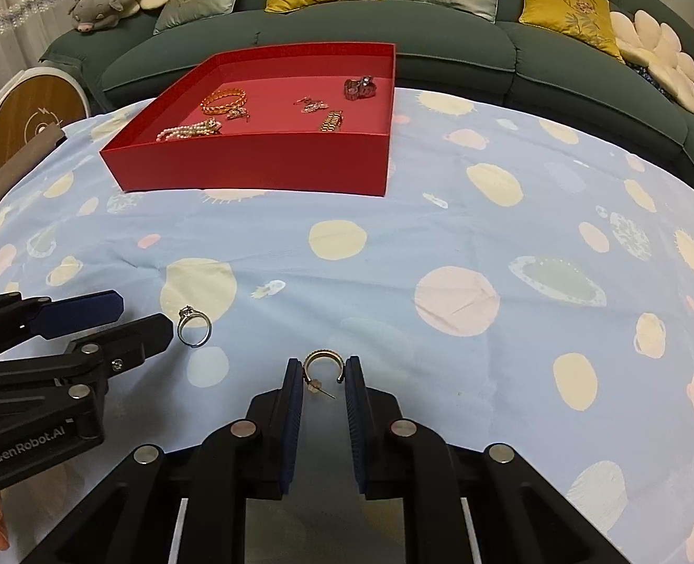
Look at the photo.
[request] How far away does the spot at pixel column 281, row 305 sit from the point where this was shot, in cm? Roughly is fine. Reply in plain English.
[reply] Depth: 17 centimeters.
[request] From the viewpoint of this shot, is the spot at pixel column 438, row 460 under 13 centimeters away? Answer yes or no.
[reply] Yes
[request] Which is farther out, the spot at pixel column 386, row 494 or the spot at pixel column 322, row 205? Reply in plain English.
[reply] It would be the spot at pixel column 322, row 205.
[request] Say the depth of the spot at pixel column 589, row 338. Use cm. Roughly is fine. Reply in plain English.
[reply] The camera is 15 centimeters from the spot at pixel column 589, row 338.
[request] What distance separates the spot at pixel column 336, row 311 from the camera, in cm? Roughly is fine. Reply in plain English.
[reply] Close to 17 centimeters.
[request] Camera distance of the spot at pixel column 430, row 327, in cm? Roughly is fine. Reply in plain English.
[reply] 16 centimeters, roughly.
